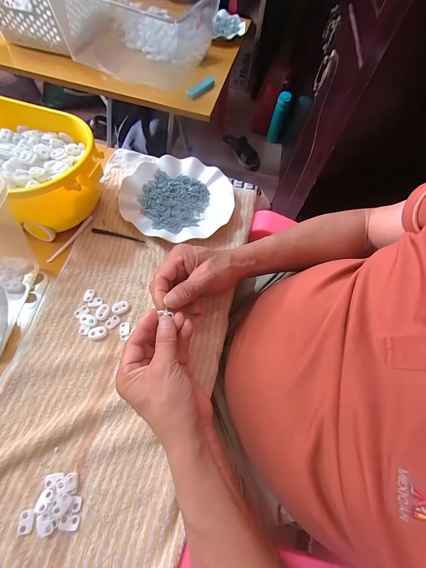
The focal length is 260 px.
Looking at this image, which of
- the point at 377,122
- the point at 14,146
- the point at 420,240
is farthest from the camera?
the point at 377,122

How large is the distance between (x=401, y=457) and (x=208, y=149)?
1.291m

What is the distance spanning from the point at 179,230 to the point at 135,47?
0.652m

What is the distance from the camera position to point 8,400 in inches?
11.62

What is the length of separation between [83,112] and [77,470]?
67.95 inches

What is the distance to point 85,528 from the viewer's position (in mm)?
253

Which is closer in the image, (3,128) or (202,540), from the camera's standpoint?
(202,540)

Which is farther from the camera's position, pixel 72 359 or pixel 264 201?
pixel 264 201

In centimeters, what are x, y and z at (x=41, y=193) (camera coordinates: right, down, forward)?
(-20.8, -11.0, 31.8)

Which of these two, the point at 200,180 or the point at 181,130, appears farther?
the point at 181,130

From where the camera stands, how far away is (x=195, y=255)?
313mm

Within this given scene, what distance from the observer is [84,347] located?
1.081ft

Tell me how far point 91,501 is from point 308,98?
64.50 inches

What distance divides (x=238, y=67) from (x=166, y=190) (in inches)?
62.20

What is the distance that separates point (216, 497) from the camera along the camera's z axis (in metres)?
0.225

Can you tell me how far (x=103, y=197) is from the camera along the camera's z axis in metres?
0.440

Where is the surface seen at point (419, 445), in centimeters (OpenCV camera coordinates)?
(13.5, 10.6, 17.2)

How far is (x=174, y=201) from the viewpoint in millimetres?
443

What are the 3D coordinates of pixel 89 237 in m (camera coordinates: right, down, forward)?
(-0.189, -0.072, 0.403)

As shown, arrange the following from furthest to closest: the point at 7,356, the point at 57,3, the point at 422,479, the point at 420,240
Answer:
the point at 57,3 > the point at 7,356 > the point at 420,240 > the point at 422,479

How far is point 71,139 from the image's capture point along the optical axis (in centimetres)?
40.0

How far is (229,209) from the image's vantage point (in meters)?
0.438

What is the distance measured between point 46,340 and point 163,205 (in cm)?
26.0
